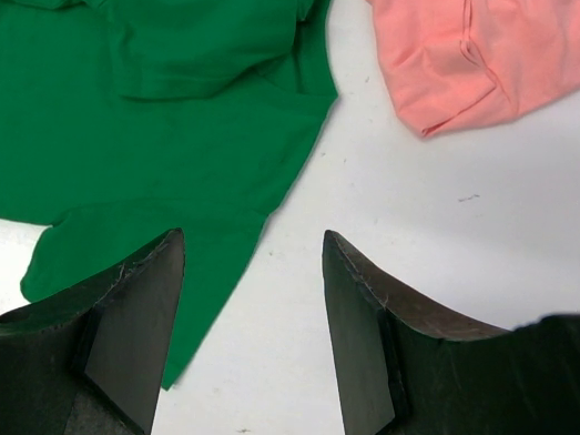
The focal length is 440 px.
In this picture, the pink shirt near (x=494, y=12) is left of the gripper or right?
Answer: The side of the gripper that the pink shirt near (x=494, y=12) is on is the right.
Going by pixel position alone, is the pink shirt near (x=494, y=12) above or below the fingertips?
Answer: The pink shirt near (x=494, y=12) appears above the fingertips in the image.
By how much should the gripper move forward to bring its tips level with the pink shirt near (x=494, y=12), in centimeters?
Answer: The pink shirt near (x=494, y=12) lies ahead of the gripper tips, along the gripper axis, by 27.3 centimeters.
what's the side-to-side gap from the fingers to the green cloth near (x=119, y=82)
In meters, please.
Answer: The off-center distance of the green cloth near (x=119, y=82) from the gripper centerline is 0.131 meters left.
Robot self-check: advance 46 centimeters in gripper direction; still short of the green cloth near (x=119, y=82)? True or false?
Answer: false
